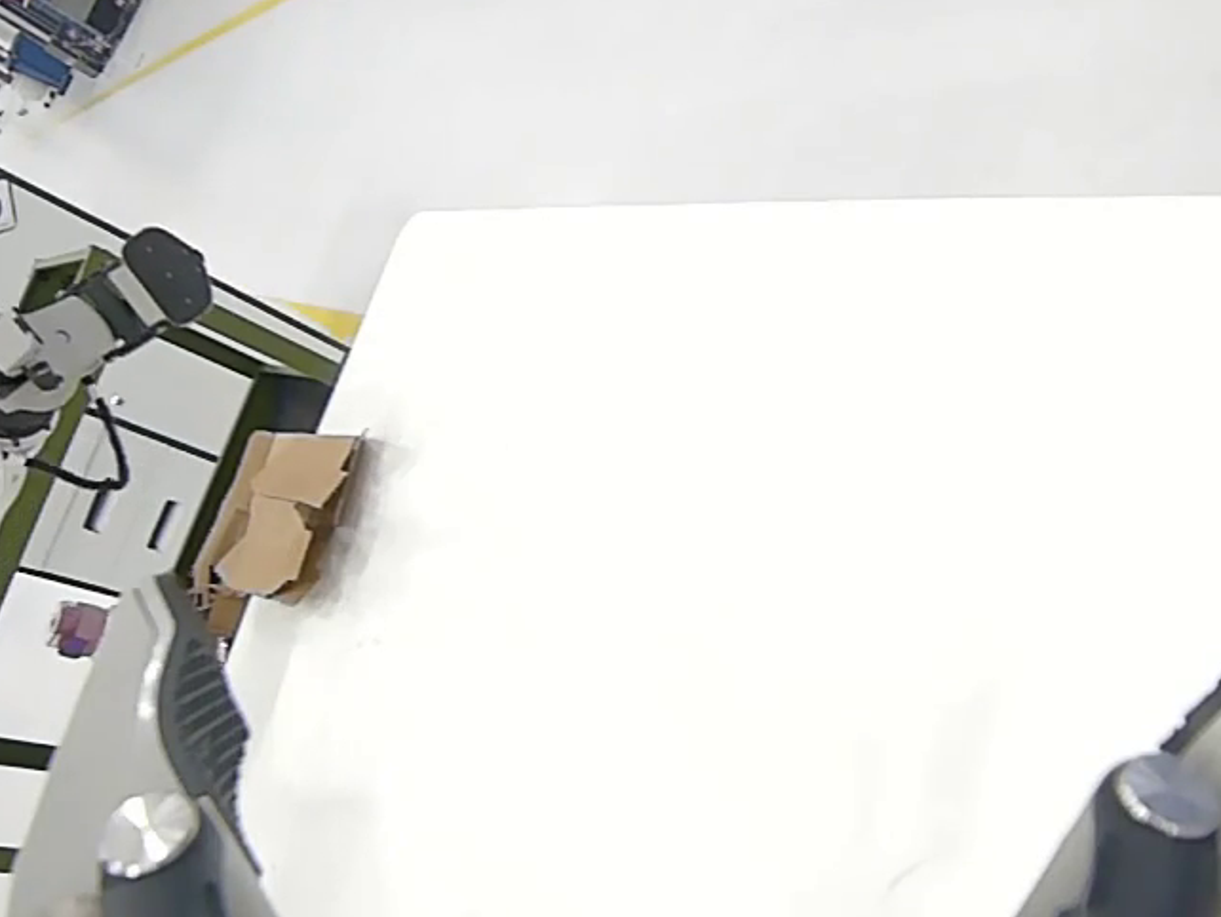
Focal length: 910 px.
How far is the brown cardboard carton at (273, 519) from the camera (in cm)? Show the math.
Actual size ~ 14.4 cm
Edges: (249, 595), (302, 434)
Apparent size = sqrt((302 - 249)**2 + (595 - 434)**2) = 169 px
Distance = focal length * actual size / apparent size = 910 * 14.4 / 169 = 77.5 cm
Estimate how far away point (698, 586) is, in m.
0.474
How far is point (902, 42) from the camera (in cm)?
139.3
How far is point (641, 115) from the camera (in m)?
1.787
